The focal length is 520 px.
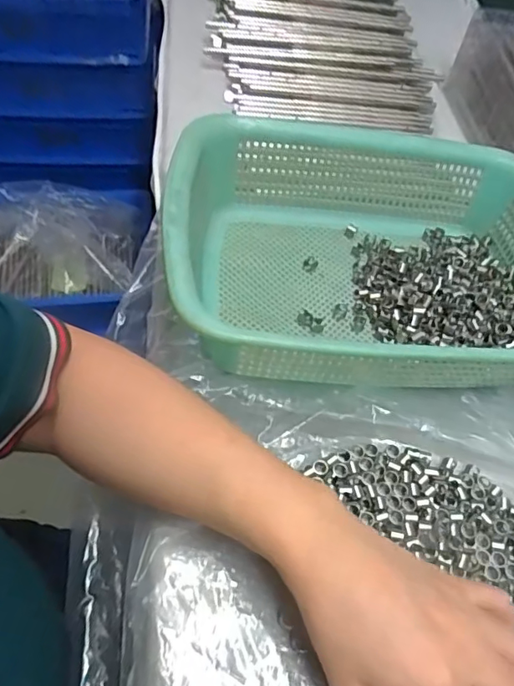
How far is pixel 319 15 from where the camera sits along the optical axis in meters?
0.669

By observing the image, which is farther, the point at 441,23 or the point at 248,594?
the point at 441,23

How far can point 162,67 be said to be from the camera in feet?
2.101

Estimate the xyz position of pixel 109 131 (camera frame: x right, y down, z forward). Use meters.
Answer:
(-0.291, -0.410, 1.165)

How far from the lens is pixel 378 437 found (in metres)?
0.351

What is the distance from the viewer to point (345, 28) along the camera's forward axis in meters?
0.663

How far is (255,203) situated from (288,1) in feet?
1.155

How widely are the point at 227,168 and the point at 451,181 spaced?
0.626 feet

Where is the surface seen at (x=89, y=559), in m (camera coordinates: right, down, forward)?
(-0.101, 0.138, 0.317)

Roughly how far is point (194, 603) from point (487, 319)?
290 mm

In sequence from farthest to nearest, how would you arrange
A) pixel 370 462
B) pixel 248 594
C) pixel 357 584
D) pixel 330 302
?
pixel 330 302, pixel 370 462, pixel 248 594, pixel 357 584

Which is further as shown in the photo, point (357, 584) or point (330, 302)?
point (330, 302)

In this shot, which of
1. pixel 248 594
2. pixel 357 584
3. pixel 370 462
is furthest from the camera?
pixel 370 462

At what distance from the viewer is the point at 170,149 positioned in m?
0.547

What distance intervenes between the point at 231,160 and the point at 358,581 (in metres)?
0.337

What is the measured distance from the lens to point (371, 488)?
321mm

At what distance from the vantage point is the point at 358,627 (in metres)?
0.215

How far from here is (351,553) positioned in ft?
0.765

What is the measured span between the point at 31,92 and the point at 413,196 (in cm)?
90.1

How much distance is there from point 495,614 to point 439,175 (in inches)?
13.77

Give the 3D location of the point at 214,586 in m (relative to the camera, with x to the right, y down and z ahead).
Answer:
(-0.023, 0.141, 0.283)

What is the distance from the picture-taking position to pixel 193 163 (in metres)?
0.392

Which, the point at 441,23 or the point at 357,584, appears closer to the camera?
the point at 357,584
